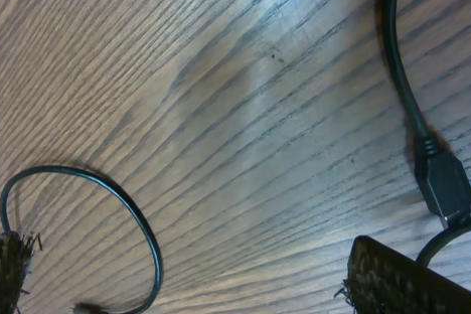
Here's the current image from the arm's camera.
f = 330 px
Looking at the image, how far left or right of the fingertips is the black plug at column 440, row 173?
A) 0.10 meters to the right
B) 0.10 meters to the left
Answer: A
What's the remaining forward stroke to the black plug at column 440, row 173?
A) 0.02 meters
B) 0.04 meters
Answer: B
